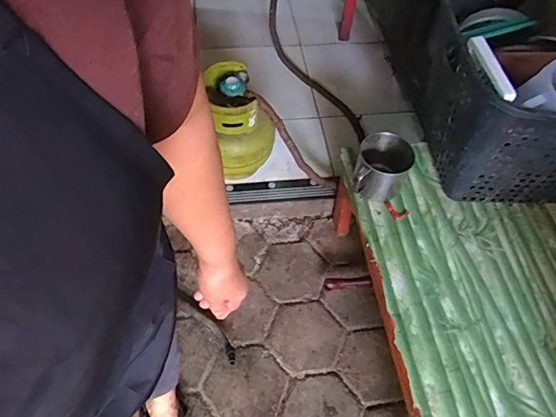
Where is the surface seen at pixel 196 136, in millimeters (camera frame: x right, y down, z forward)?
(-66, -59, 375)

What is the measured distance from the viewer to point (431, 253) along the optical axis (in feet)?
3.283

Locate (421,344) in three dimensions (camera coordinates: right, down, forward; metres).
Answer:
(0.278, 0.263, 0.893)

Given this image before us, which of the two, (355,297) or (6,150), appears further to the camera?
(355,297)

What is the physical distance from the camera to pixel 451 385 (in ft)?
2.781

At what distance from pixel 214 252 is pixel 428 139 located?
2.776ft

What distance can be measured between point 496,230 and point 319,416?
0.603 meters

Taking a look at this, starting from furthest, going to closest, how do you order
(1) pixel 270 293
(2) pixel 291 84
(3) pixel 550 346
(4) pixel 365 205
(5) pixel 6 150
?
(2) pixel 291 84 > (1) pixel 270 293 > (4) pixel 365 205 > (3) pixel 550 346 > (5) pixel 6 150

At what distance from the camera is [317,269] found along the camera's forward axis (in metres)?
1.347

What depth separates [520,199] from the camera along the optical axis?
104.3cm

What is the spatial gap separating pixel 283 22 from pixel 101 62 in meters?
1.845

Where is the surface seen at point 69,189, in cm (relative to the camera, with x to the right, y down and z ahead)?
(-7.5, -0.7, 16.7)

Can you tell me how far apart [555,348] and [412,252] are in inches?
12.47

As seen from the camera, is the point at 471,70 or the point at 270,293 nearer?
the point at 471,70

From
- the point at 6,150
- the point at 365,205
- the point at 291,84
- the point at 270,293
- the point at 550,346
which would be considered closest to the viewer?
the point at 6,150

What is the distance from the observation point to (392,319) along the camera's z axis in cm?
92.7

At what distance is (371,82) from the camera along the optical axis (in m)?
1.649

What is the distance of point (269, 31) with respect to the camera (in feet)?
5.632

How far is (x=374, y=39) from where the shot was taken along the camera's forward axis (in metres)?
1.856

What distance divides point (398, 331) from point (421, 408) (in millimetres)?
144

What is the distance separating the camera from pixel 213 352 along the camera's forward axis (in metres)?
1.183

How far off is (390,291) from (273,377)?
41.1 centimetres

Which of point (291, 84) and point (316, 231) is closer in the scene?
point (316, 231)
